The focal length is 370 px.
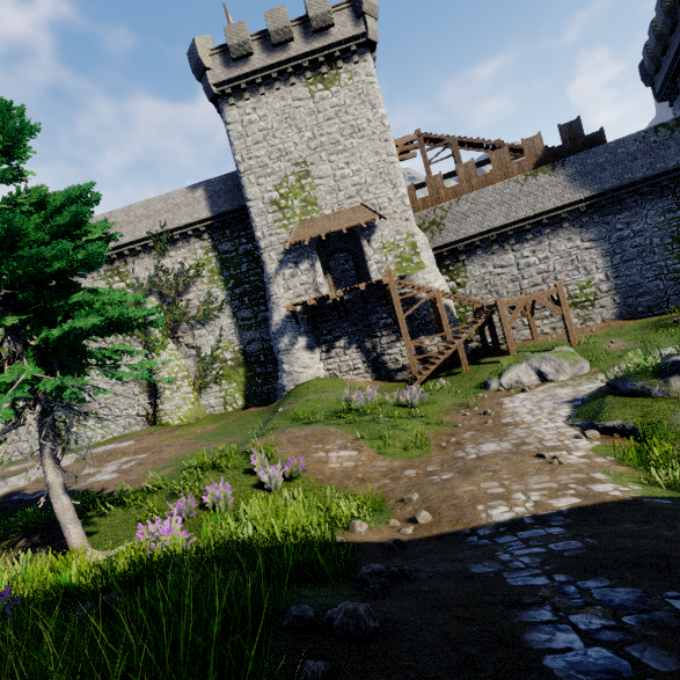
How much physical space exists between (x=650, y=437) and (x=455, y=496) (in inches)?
162

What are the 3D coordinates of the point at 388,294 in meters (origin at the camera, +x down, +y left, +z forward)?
(-2.75, -2.96, 22.90)

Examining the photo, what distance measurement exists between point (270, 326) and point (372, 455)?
15.4 meters

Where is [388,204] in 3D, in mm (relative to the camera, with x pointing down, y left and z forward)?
(-8306, -2962, 23062)

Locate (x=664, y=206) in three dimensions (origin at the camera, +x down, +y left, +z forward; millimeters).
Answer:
(-7486, -18250, 21587)

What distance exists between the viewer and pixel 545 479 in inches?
263

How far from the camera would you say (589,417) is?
30.8 ft

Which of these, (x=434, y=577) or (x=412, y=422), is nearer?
(x=434, y=577)

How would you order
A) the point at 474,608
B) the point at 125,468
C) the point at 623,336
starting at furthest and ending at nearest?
1. the point at 623,336
2. the point at 125,468
3. the point at 474,608

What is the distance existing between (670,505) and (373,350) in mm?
18552

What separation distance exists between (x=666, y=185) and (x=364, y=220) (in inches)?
660

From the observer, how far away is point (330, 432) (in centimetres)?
1205

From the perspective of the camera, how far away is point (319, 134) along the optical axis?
23206mm

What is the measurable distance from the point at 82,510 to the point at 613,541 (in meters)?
12.3

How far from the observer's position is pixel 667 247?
21682 mm

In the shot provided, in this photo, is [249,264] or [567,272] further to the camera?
[249,264]

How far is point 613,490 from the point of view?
583 centimetres

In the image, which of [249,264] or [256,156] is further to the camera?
[249,264]

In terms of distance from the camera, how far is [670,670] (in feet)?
6.24

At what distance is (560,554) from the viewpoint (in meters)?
3.87

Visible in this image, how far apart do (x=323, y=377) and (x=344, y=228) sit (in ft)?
30.0

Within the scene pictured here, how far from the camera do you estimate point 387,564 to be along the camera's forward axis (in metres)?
4.48

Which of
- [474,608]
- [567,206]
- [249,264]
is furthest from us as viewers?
[249,264]
